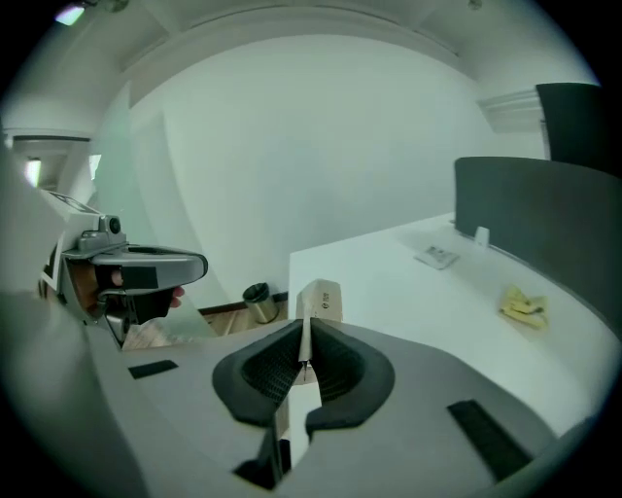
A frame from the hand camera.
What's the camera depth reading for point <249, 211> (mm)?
1121 mm.
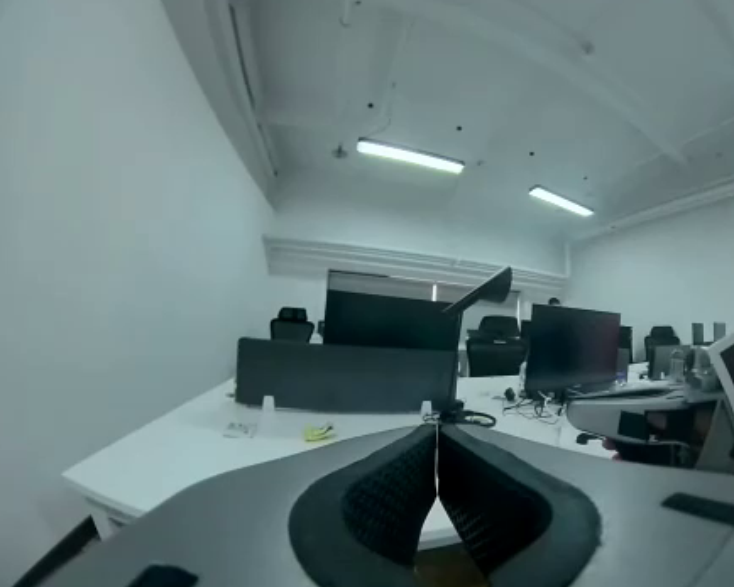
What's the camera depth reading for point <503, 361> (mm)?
1760 mm.
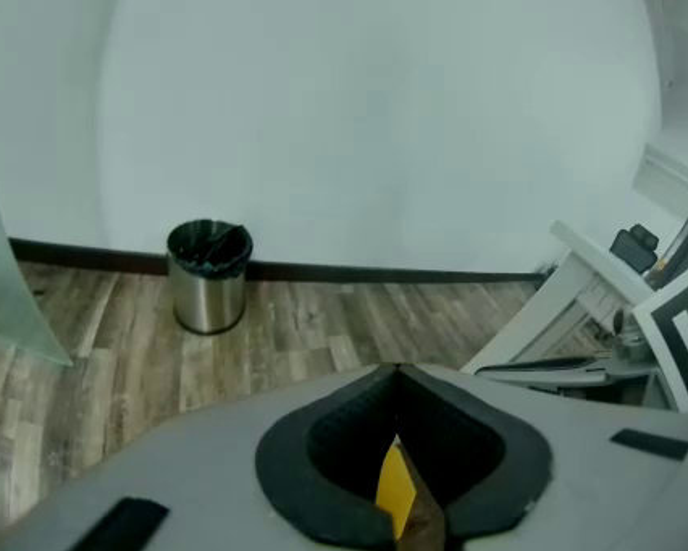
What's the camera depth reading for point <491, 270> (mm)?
1609 mm.
